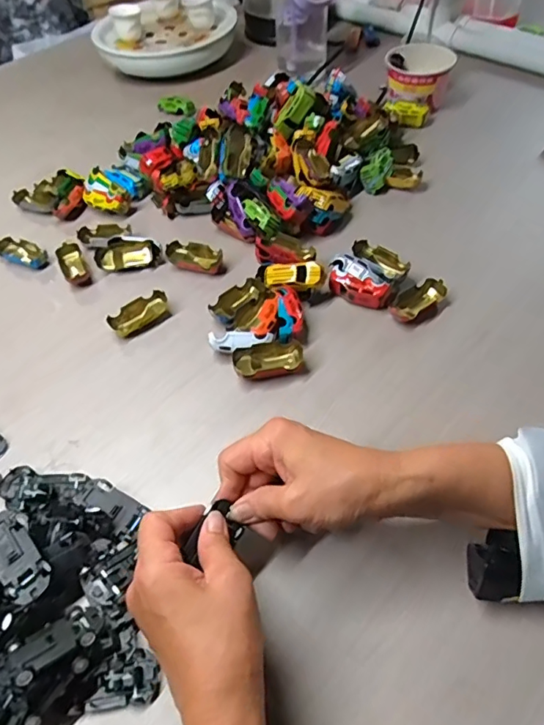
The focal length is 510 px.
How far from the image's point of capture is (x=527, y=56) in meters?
0.738

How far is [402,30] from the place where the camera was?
85.4cm

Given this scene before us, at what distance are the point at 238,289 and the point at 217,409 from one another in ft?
0.480

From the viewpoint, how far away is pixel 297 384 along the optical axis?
47.3 centimetres

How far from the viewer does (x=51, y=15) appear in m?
1.935

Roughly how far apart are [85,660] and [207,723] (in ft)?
0.347

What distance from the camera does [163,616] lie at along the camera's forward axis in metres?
0.279

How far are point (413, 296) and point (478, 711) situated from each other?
35.4 cm

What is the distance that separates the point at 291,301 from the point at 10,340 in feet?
0.982

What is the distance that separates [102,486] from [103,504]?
0.015m

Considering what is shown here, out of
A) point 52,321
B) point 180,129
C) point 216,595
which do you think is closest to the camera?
point 216,595

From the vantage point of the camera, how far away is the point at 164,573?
0.948 feet

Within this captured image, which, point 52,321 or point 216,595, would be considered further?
point 52,321

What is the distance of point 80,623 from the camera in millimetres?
334

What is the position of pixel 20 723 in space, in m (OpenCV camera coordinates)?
(-0.148, 0.213, 0.300)

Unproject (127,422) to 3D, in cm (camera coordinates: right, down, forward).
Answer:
(-13.2, 5.5, 46.6)

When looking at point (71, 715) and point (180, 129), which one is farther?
point (180, 129)

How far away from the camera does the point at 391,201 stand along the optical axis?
633mm

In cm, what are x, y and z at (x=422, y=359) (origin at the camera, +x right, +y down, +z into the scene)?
(14.3, -0.2, 48.4)

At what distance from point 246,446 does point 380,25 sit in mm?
862

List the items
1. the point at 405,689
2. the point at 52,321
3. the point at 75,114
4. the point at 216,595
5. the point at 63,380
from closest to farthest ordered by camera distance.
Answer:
the point at 216,595
the point at 405,689
the point at 63,380
the point at 52,321
the point at 75,114

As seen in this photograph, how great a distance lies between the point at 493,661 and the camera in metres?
0.325

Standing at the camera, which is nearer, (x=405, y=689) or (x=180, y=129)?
(x=405, y=689)
